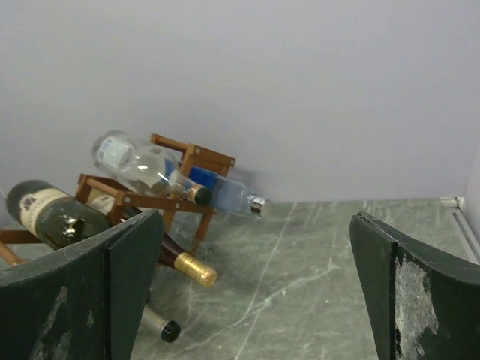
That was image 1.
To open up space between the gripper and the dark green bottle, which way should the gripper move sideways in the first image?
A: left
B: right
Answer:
B
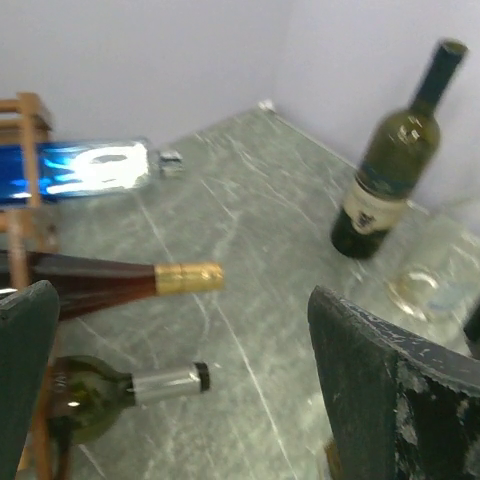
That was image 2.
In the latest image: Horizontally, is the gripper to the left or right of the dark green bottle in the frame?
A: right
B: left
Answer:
B
